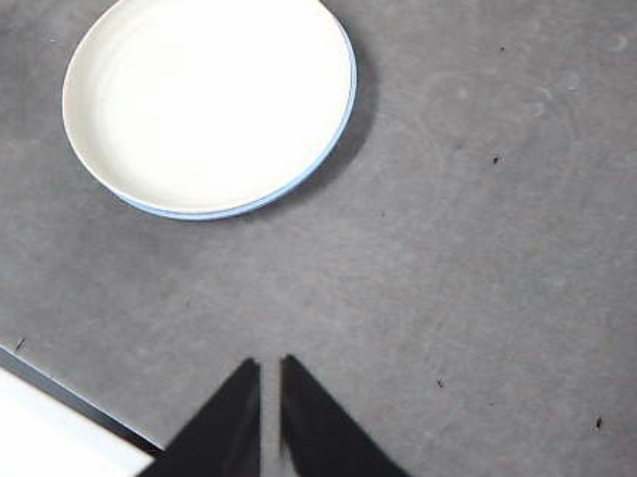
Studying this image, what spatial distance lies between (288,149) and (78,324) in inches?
7.13

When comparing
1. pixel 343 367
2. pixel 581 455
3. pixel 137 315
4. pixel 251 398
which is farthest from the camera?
pixel 137 315

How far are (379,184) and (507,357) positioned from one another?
13.2 cm

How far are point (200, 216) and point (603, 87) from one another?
0.272 meters

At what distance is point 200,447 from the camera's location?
0.088 meters

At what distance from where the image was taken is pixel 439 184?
0.435 m

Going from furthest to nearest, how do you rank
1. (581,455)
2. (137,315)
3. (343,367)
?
(137,315) → (343,367) → (581,455)

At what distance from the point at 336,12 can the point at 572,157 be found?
201 mm

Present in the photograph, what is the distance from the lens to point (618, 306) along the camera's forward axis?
39.2cm

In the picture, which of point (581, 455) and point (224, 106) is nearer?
point (581, 455)

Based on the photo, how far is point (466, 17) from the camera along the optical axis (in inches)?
19.08

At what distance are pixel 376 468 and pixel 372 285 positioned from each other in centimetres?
33.2

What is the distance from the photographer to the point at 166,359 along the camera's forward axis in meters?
0.415

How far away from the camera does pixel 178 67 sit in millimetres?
490

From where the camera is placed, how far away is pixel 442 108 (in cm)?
45.7

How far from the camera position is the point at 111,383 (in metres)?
0.414

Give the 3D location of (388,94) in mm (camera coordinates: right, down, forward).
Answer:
(48, -100, 468)

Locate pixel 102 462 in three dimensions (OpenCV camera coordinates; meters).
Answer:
(-0.128, 0.133, 0.395)

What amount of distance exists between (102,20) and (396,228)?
274 mm

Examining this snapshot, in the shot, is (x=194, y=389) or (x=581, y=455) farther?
(x=194, y=389)

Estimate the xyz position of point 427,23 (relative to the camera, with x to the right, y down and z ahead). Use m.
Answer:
(0.078, -0.155, 0.488)

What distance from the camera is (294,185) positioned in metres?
0.433

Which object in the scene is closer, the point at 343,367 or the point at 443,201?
the point at 343,367
